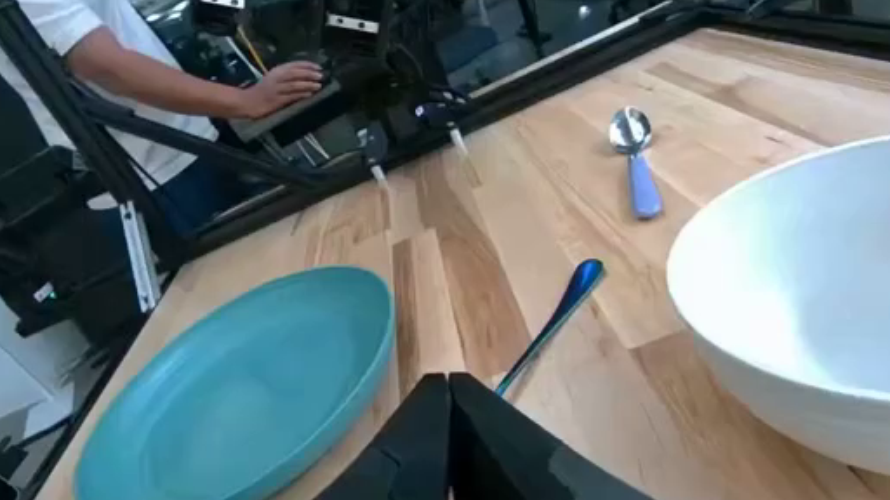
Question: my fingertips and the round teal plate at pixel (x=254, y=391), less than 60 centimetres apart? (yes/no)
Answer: yes

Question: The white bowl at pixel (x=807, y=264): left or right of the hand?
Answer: right

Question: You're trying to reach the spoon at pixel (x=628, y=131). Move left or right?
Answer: right

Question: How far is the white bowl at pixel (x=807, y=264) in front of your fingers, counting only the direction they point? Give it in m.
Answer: around 0.128 metres

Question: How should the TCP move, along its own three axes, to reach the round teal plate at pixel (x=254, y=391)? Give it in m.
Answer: left 0.117 metres, down 0.154 metres and forward 0.271 metres

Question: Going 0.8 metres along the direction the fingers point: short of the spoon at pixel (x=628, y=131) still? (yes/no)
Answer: no

